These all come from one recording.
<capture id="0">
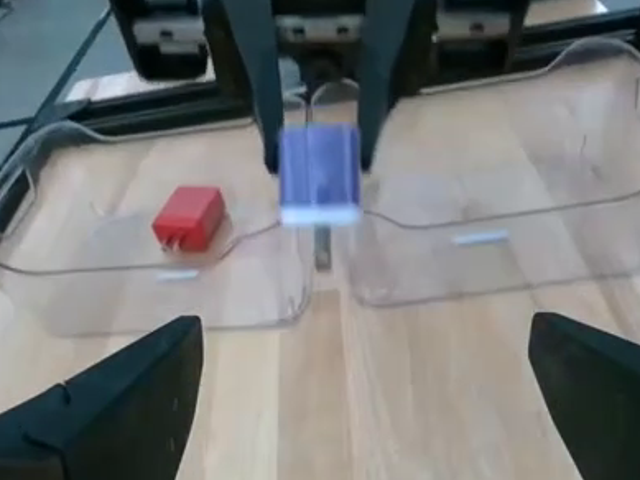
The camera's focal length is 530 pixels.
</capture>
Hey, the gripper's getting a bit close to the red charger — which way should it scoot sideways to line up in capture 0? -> Left.
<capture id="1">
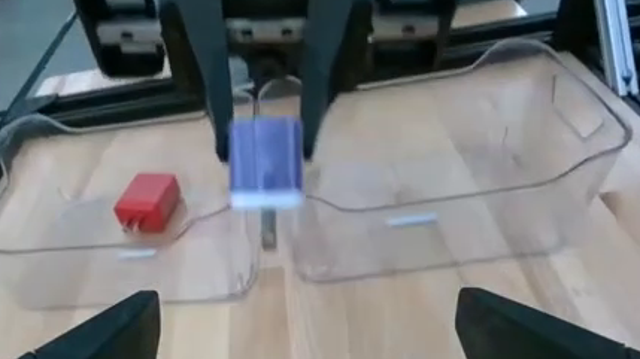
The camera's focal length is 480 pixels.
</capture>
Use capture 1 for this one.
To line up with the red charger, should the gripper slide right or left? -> Left.
